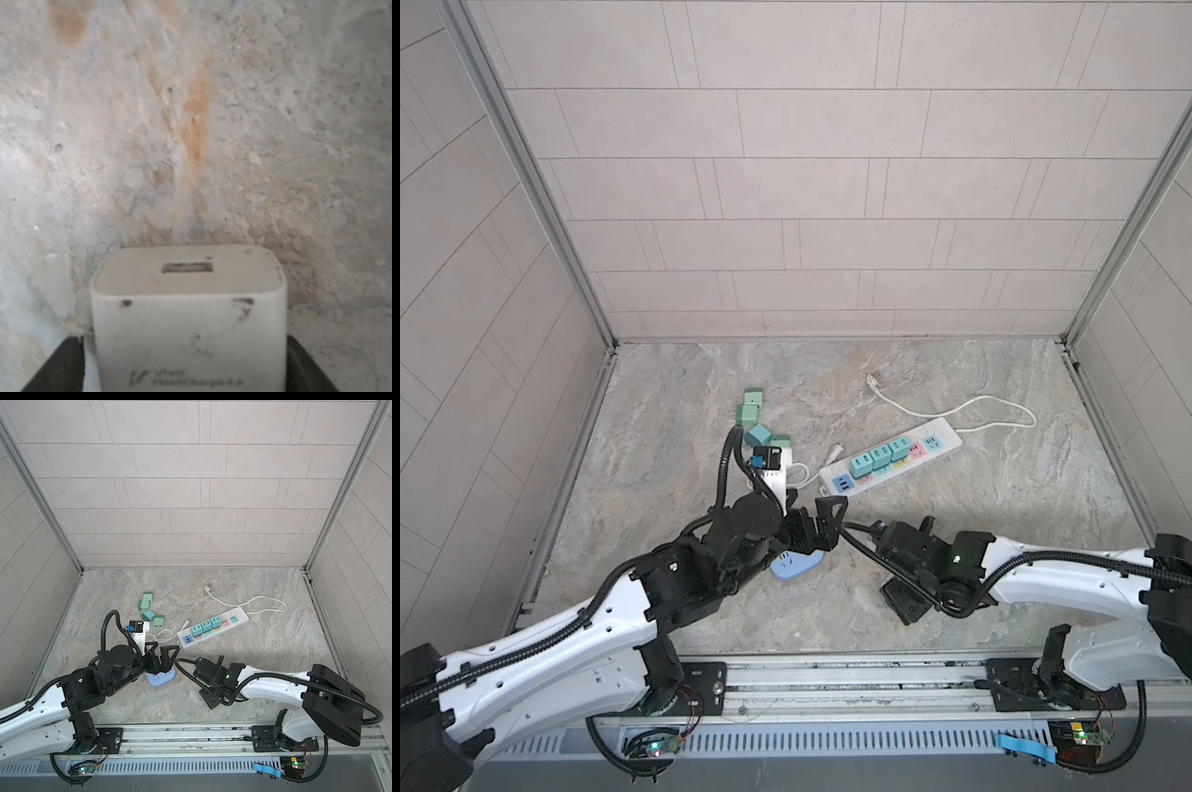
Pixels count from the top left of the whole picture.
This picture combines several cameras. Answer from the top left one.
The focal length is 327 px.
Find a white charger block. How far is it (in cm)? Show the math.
Position in the image: (188, 336)
Endpoints: (94, 341), (286, 341)
Span in the image = 286 - 94 = 192 px
Physical span ≈ 4.4 cm
Depth = focal length × physical span / span in the image = 327 × 4.4 / 192 = 7.5 cm
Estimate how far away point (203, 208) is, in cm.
9.5
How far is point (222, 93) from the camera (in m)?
0.090
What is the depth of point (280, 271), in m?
0.080
